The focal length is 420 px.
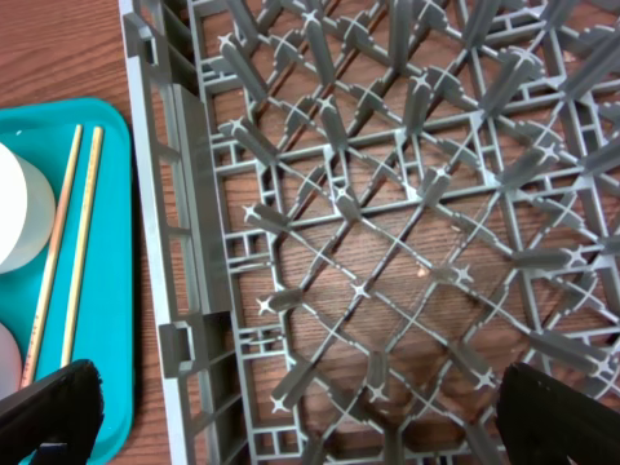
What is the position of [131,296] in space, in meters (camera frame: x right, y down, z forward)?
(-0.144, 0.051, 0.333)

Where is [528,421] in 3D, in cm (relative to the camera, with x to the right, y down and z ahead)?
(4.4, 3.8, 8.4)

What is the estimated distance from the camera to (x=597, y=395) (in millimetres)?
258

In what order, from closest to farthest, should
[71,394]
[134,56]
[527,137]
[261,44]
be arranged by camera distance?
[71,394], [134,56], [527,137], [261,44]

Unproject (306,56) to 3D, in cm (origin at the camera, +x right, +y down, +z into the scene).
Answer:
(-0.3, -14.2, 33.6)

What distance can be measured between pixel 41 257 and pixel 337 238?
0.850 feet

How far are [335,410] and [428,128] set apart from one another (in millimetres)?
214

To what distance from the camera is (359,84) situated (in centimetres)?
32.5

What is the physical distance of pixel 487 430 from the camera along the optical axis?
284mm

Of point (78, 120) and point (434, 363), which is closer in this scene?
point (434, 363)

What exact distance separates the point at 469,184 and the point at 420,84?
101 mm

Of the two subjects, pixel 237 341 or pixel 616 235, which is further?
pixel 237 341

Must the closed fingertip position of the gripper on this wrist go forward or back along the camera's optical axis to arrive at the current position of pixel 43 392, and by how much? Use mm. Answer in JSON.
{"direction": "back", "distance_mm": 20}

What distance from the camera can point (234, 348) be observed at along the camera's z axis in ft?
1.031

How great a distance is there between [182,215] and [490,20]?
0.790 ft

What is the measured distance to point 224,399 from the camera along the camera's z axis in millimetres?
291

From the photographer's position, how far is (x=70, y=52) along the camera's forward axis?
0.378 metres

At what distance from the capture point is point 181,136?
0.287m

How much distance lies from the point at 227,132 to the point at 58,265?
0.189 meters

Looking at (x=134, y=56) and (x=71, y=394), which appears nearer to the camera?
(x=71, y=394)

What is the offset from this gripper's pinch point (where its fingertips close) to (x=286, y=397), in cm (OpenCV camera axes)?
(-1.1, 5.7, 13.8)

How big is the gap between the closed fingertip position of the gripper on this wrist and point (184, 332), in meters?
0.168

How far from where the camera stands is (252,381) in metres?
0.314

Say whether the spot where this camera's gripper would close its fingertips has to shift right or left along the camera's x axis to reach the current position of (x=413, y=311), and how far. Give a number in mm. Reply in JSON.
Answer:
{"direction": "right", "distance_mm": 76}

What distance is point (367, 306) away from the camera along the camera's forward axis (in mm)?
306

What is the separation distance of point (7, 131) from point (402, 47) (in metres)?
0.358

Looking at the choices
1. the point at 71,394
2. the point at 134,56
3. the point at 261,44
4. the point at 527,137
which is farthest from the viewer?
the point at 261,44
